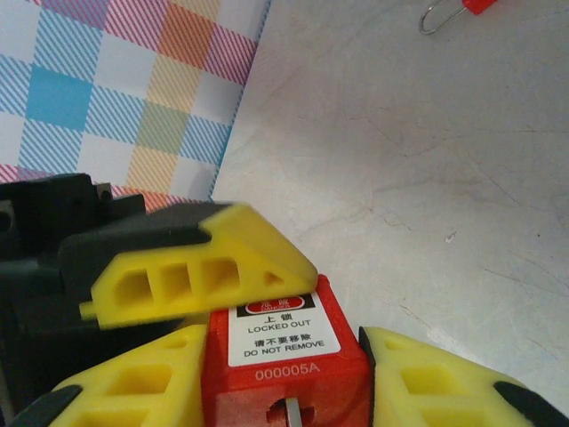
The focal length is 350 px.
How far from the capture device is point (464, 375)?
65 mm

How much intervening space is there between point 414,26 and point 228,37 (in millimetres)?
433

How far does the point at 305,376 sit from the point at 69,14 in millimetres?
683

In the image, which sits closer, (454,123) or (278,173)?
(454,123)

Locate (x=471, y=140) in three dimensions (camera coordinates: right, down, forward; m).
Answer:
(0.148, -0.057, 0.269)

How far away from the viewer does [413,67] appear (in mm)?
328

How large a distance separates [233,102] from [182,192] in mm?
217

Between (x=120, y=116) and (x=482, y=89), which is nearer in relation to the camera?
(x=482, y=89)

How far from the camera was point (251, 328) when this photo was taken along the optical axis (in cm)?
8.8

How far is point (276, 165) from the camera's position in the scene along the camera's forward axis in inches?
20.52

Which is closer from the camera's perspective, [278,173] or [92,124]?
[278,173]

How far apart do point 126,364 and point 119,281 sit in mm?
29

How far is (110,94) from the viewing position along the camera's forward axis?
2.025 feet

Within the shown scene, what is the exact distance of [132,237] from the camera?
9.4cm

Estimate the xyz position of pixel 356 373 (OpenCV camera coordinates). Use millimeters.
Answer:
(16, 34, 74)

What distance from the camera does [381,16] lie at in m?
0.376

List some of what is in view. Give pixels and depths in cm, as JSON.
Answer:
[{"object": "key", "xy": [289, 412], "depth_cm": 7.3}, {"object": "red labelled padlock", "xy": [284, 342], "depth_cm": 8.2}]

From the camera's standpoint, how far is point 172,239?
0.311 ft
